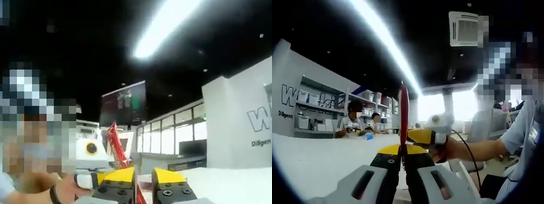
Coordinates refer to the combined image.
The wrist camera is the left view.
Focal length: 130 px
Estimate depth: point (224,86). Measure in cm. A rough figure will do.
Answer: About 232 cm
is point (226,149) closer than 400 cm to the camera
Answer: Yes
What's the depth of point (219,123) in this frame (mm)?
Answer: About 2286 mm
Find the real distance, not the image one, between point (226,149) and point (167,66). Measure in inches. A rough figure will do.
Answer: About 85 in
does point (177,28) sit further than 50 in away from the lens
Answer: Yes
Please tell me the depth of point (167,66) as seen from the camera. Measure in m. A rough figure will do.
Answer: About 2.57 m
